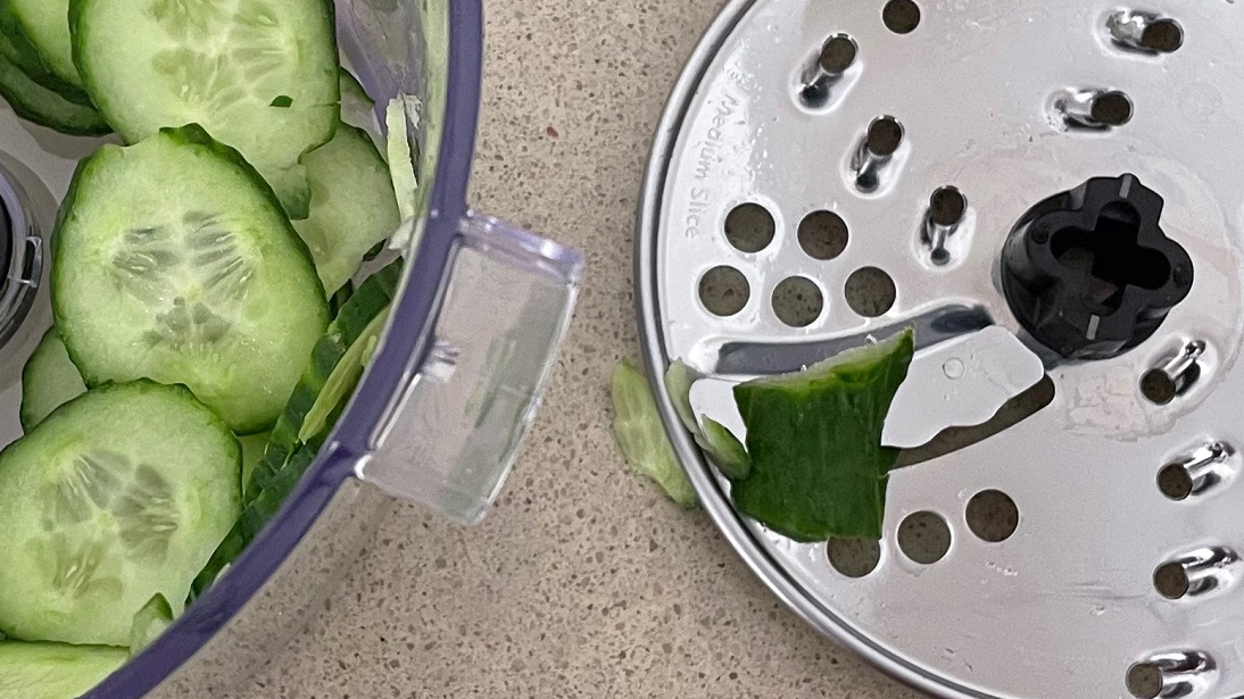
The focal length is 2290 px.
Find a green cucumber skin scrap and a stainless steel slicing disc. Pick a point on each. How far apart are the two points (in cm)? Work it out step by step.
Green cucumber skin scrap: at (822, 446), depth ≈ 35.6 cm
Stainless steel slicing disc: at (1243, 377), depth ≈ 37.8 cm
Gap in the image plane ≈ 7.3 cm
Depth gap = 37.8 - 35.6 = 2.2 cm
Straight-line distance = √(gap in the image plane² + depth gap²) = √(7.3² + 2.2²) = 7.6 cm
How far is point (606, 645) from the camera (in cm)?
37.8
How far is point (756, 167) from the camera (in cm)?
38.9
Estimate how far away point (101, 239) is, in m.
0.322
